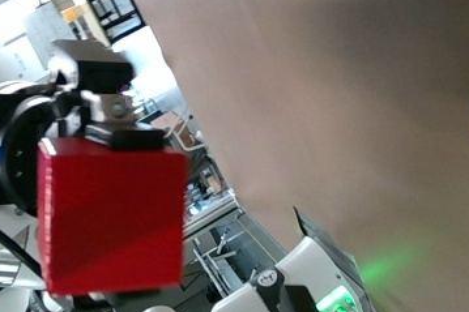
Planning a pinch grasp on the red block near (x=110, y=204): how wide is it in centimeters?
6.2 cm.

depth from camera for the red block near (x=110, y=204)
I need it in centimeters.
21.1 cm.

